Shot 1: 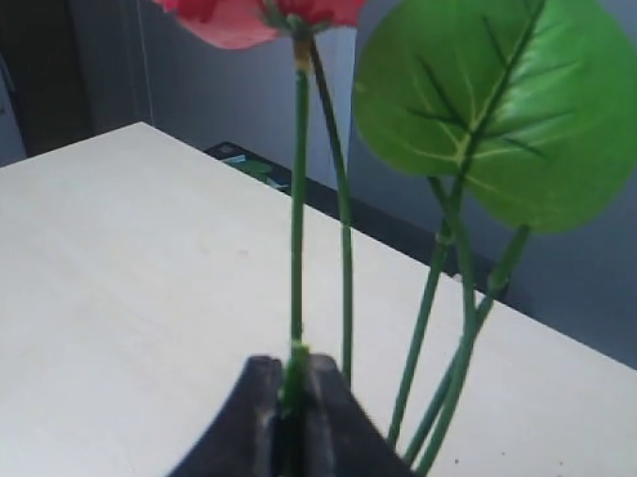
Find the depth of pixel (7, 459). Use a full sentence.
The range from the camera to pixel (7, 459) is 13.4 inches.
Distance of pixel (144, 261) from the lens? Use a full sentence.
From the lens, pixel (144, 261) is about 19.1 inches away.
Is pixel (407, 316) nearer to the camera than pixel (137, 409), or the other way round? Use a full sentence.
Between pixel (137, 409) and pixel (407, 316), the one that comes first in depth is pixel (137, 409).
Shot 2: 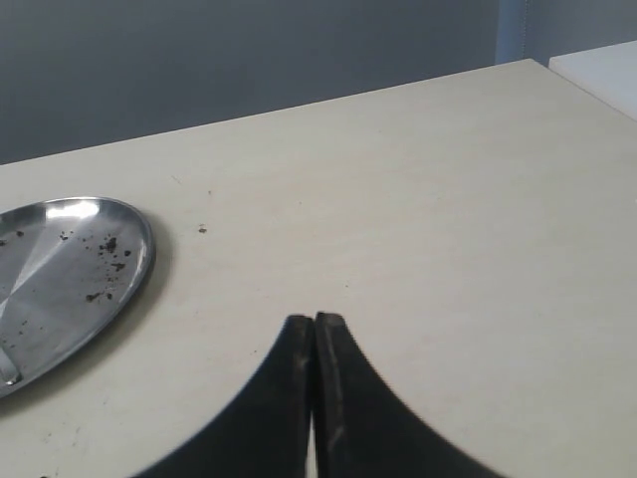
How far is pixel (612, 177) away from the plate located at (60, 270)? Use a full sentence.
The 3D distance between pixel (612, 177) and the plate located at (60, 270) comes to 19.7 inches.
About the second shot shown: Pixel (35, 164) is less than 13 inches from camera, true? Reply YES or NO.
NO
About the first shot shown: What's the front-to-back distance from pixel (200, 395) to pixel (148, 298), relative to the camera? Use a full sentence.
Along the optical axis, pixel (148, 298) is offset behind pixel (200, 395) by 2.8 inches.
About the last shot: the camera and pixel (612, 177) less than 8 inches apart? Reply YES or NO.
NO
